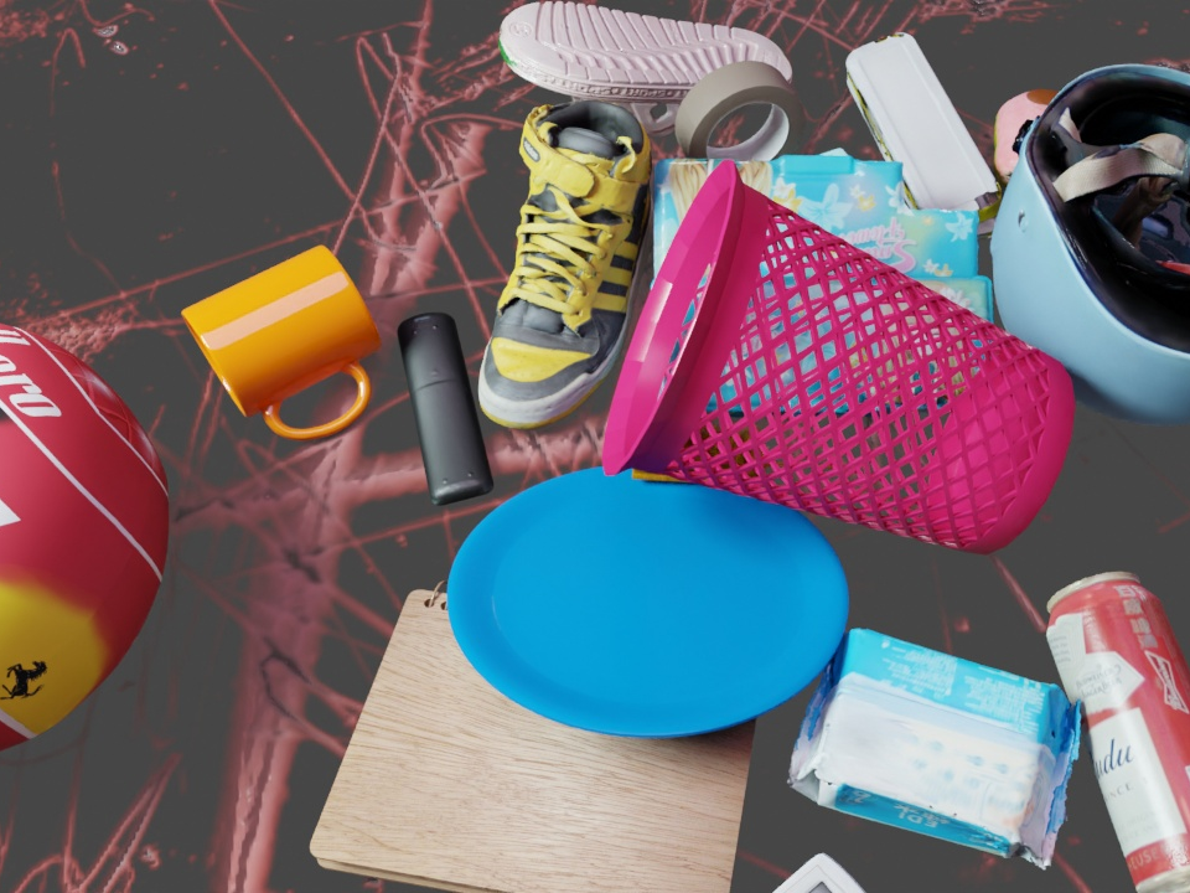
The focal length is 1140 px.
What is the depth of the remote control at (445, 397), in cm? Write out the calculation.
Edges: (421, 314), (464, 500)
Actual size across the view ≈ 12.6 cm
Size in the image = √((464 − 421)² + (500 − 314)²) = 191 px
Depth = focal length × actual size ÷ size in the image = 1140 × 12.6 ÷ 191 = 75.2 cm
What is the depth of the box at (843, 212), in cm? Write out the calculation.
Edges: (653, 201), (977, 244)
Actual size across the view ≈ 21.9 cm
Size in the image = √((977 − 653)² + (244 − 201)²) = 327 px
Depth = focal length × actual size ÷ size in the image = 1140 × 21.9 ÷ 327 = 76.3 cm
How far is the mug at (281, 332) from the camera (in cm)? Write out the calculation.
Edges: (257, 274), (337, 433)
Actual size across the view ≈ 11.6 cm
Size in the image = √((337 − 257)² + (433 − 274)²) = 178 px
Depth = focal length × actual size ÷ size in the image = 1140 × 11.6 ÷ 178 = 74.3 cm
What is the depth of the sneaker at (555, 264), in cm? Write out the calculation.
Edges: (598, 100), (540, 426)
Actual size across the view ≈ 22.1 cm
Size in the image = √((598 − 540)² + (426 − 100)²) = 331 px
Depth = focal length × actual size ÷ size in the image = 1140 × 22.1 ÷ 331 = 76.1 cm
